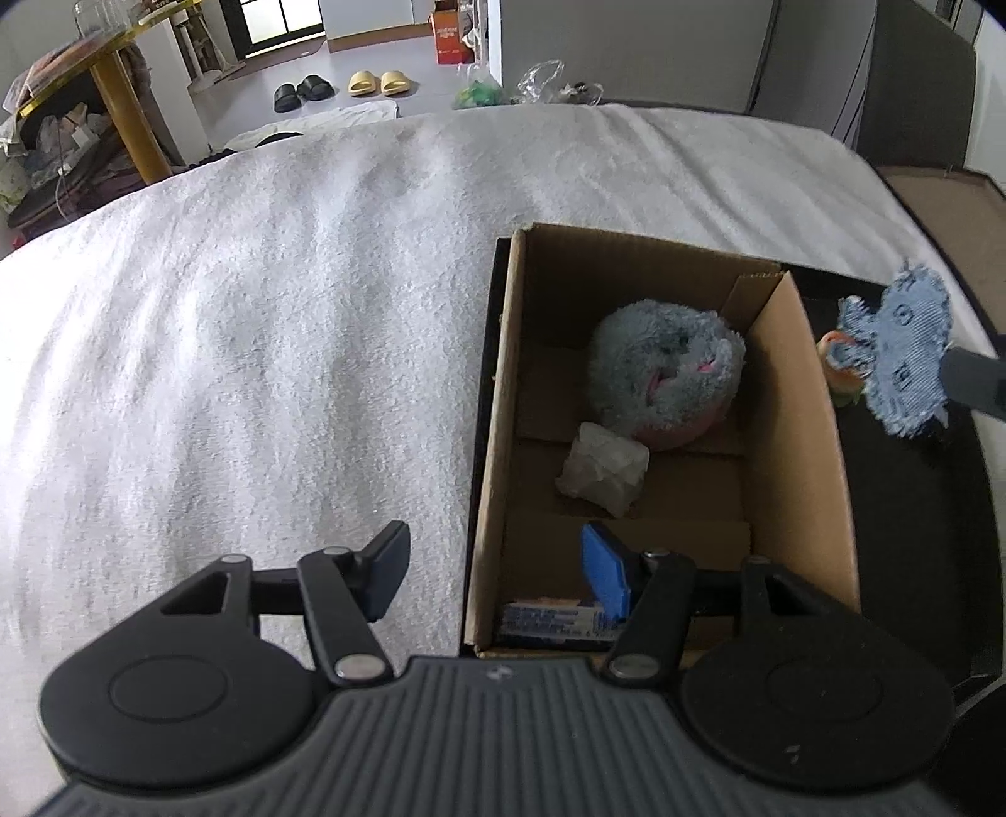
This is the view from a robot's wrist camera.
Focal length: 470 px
Operator: Estimate how far from the lens the crumpled white wad is. Reply in plain English. Write 'null' for anything that's not in the picture.
Robot: Roughly 20.2 cm.
Operator: At which pixel can you see a cardboard box, and how far away, in centimetres? Write 'null' for anything that's not in the picture.
Robot: <812, 453>, 16.7 cm
Operator: Give the pixel coordinates of a white towel. Write 'null' for anything that's not in the picture.
Robot: <252, 315>
Operator: Point to the blue-and-white printed packet, then give the depth in centimetres. Write 'null' for anything that's not in the picture.
Robot: <554, 619>, 15.6 cm
